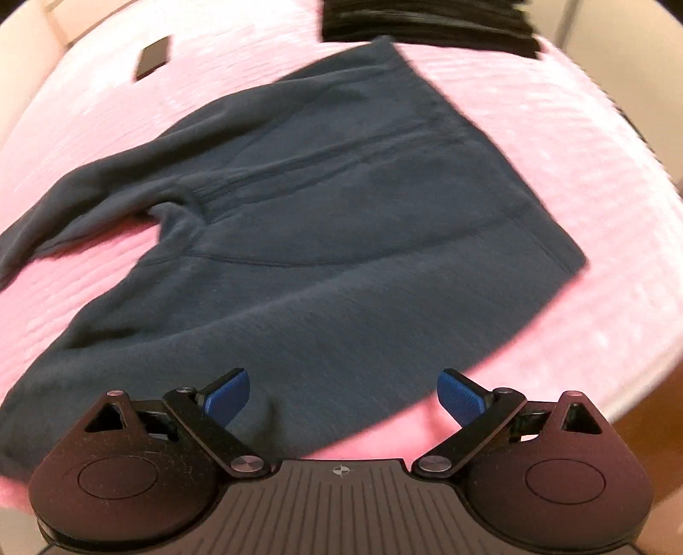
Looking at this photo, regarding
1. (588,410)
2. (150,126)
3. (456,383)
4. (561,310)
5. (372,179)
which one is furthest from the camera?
(150,126)

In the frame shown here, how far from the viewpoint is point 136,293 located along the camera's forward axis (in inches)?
9.17

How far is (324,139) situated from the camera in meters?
0.268

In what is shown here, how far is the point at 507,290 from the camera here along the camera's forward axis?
0.205m

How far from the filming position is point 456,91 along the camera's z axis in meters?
0.281

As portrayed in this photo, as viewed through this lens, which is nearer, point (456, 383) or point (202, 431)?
point (202, 431)

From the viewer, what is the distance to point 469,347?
0.197m

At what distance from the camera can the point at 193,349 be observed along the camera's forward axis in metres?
0.215

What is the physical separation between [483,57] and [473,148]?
0.205 metres

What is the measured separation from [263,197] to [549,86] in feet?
1.291

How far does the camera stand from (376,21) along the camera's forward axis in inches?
13.14

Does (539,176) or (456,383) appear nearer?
(456,383)

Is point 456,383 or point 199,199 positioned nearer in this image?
point 456,383

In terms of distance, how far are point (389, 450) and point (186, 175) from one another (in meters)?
0.295

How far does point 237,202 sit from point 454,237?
17.9 cm

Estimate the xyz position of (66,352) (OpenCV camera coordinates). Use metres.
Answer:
(-0.264, 0.062, 0.223)

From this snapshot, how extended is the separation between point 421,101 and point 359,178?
0.417 feet

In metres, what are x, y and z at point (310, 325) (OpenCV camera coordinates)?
(-0.017, 0.024, 0.212)

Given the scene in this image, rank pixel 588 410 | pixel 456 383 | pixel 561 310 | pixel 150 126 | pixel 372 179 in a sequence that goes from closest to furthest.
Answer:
pixel 588 410 → pixel 456 383 → pixel 561 310 → pixel 372 179 → pixel 150 126

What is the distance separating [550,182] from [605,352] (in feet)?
0.517

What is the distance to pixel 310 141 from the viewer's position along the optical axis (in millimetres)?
270

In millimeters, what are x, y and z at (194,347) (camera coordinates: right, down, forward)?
(-104, 43, 216)

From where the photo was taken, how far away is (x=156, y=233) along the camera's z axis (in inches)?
10.20
